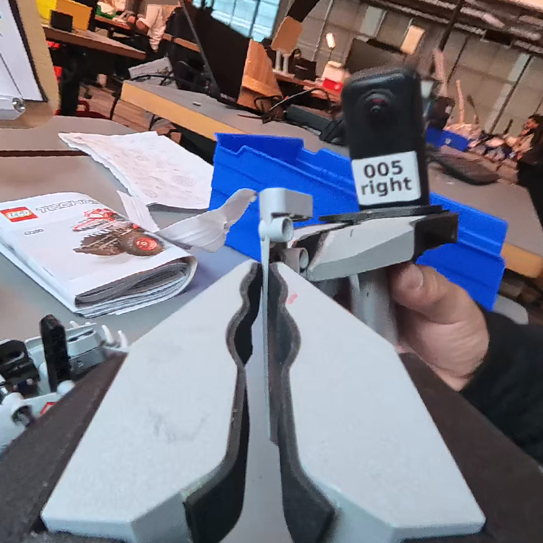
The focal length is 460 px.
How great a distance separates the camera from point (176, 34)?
3.24 m

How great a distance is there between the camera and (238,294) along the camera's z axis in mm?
114

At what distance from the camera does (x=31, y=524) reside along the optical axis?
61 millimetres

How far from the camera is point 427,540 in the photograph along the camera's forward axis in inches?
2.36

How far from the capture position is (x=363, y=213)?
0.26m

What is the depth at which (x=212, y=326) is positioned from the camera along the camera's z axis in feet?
0.33
